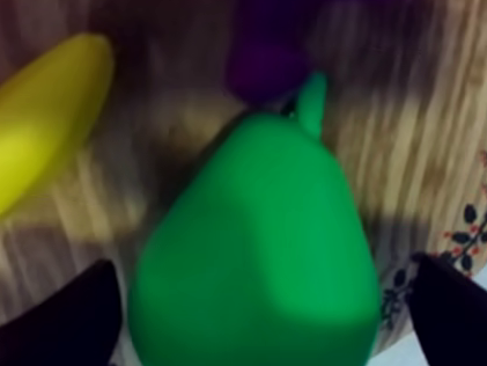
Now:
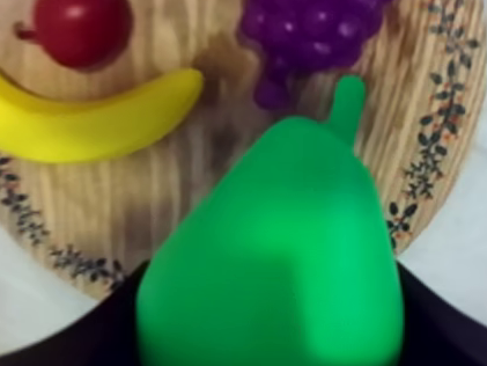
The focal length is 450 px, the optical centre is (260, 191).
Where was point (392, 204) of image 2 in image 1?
[469, 208]
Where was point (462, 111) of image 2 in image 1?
out of view
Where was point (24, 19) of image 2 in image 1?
out of view
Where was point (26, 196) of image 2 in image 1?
out of view
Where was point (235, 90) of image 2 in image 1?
[179, 57]
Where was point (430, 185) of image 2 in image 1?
out of view
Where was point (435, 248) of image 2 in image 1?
out of view
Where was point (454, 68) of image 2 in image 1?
out of view
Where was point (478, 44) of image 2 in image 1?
out of view
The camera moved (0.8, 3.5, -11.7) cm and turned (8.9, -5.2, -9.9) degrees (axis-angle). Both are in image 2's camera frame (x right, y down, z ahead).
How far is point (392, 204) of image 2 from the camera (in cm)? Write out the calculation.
In image 1: (469, 208)
Lens distortion: too large to triangulate
Estimated depth ~ 25.7 cm
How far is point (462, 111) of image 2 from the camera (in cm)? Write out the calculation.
In image 1: out of view, so can't triangulate
Estimated depth ~ 23.5 cm
